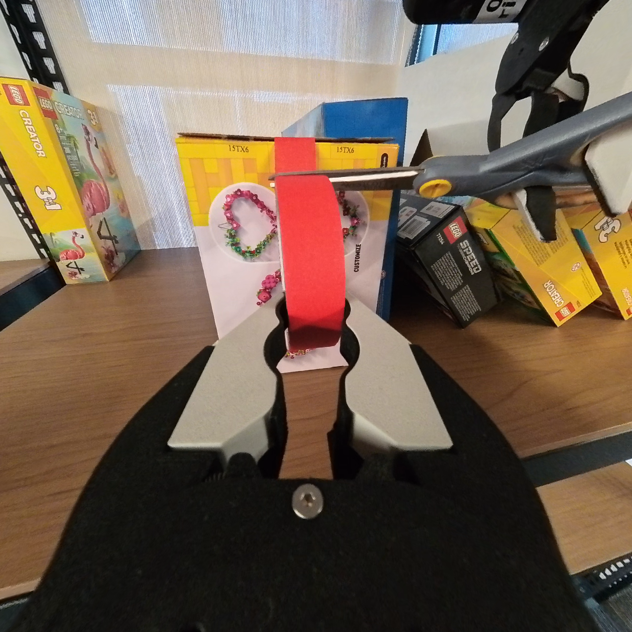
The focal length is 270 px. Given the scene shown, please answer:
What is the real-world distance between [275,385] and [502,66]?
26.4cm

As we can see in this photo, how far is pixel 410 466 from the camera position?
0.060 meters

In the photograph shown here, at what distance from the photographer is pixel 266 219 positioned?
7.26 inches

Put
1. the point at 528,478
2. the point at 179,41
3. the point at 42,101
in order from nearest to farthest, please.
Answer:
1. the point at 528,478
2. the point at 42,101
3. the point at 179,41

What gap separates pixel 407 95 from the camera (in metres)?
0.507

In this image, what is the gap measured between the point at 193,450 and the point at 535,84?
0.263 m

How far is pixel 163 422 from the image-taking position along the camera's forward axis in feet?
0.225

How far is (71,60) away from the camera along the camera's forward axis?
0.445 metres

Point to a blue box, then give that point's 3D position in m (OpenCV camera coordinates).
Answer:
[362,119], at (0.039, -0.164, 0.222)

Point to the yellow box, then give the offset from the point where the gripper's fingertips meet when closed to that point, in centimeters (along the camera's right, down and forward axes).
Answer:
(219, 177), offset (-6.1, -7.3, 1.5)

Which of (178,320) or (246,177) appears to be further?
(178,320)

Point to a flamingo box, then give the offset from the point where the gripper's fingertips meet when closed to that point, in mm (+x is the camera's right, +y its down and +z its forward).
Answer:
[68,188], offset (-351, -167, 224)

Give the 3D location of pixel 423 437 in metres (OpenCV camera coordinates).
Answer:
(0.026, 0.030, 0.065)

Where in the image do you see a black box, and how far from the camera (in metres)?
[455,266], 0.279 metres

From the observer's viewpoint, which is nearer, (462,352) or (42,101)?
(462,352)

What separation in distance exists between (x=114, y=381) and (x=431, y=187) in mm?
303

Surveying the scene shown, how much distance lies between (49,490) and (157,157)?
58.6 centimetres

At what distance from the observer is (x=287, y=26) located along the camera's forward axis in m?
0.495

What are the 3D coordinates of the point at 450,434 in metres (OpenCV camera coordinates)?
(0.033, 0.029, 0.065)

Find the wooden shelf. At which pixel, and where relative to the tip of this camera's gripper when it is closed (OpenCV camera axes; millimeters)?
[102,342], offset (-242, 44, 149)

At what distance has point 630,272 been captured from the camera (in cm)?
30.1

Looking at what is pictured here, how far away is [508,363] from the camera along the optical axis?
0.891 ft
